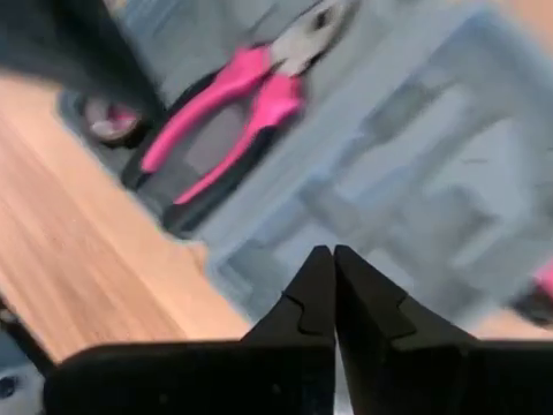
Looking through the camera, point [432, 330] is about 6.2 cm away.
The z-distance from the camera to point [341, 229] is 21.5 cm.
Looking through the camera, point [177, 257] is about 24.6 cm away.
